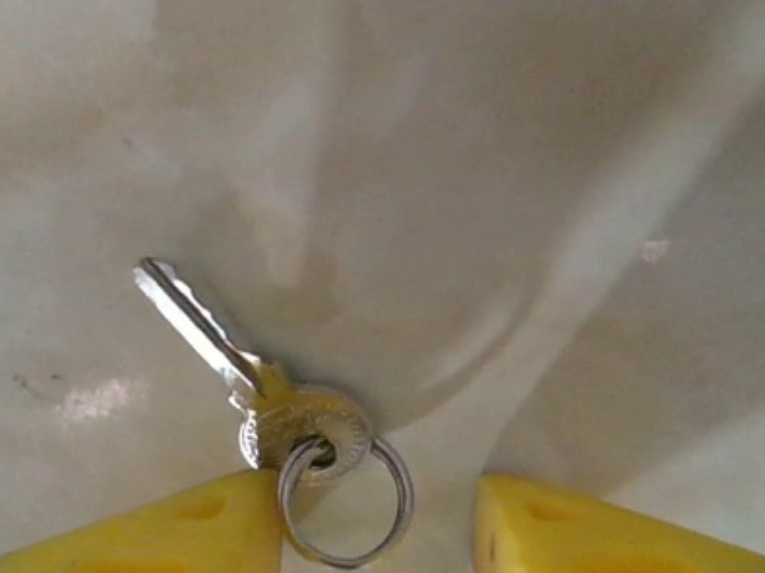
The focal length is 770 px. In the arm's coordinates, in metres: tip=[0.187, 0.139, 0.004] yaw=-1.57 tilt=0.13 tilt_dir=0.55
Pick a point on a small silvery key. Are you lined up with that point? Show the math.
Small silvery key: pixel (303, 432)
Going straight down, the gripper lands at: (379, 506)
Offset right in the picture ≈ -0.009 m
Offset up in the picture ≈ 0.012 m
Picture right, in the arm's axes = (cos(yaw), sin(yaw)) = (cos(-1.57), sin(-1.57)) = (0.001, -1.000)
Picture up, in the arm's axes = (-sin(yaw), cos(yaw)) = (1.000, 0.001)
Move = offset right · picture right + offset up · picture up = -0.009 · (0.001, -1.000) + 0.012 · (1.000, 0.001) = (0.012, 0.009) m
Goal = tip + move = (0.187, 0.139) + (0.012, 0.009) = (0.199, 0.148) m
Distance to move = √(0.012² + 0.009²) = 0.015 m
Lined up (within 0.02 m)? 0.015 < 0.02, so yes
